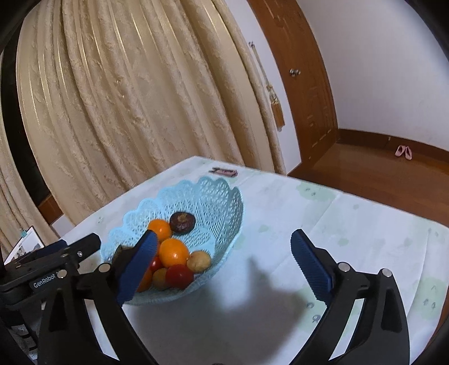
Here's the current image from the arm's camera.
Judging by the image, how wide do you think the dark brown fruit at pixel x=183, y=222 is? Measure in mm.
39 mm.

what depth is the dark brown fruit at pixel x=183, y=222 at
Measure in mm.
241 mm.

How far away from the viewer does the red round fruit at pixel x=178, y=276 sit? Measure in mm.
153 mm.

